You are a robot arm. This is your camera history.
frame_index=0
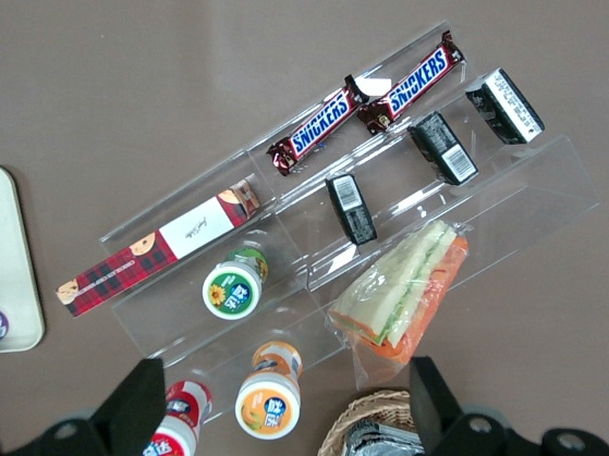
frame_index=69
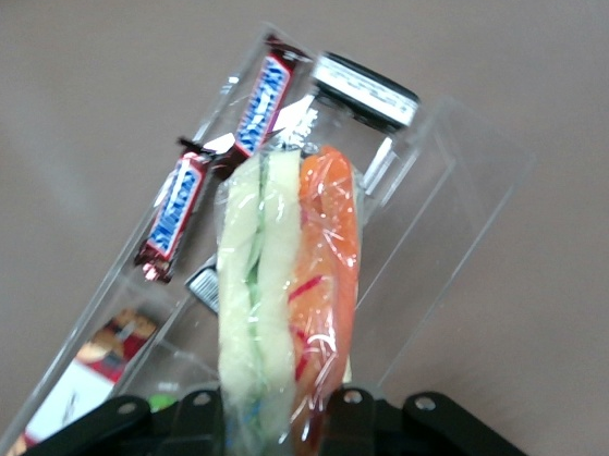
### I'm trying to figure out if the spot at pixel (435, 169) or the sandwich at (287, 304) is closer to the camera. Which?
the sandwich at (287, 304)

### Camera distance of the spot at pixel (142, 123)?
16.9 inches

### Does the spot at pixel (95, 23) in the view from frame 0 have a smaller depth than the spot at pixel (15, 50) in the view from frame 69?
no

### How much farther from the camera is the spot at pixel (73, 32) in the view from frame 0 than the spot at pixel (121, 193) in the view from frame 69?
3.9 inches

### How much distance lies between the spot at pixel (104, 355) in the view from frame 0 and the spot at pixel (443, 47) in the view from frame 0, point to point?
24.1 inches

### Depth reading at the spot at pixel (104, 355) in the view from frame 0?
24.2 inches

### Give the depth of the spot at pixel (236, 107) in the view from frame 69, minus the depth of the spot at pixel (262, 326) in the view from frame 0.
-6.1 inches

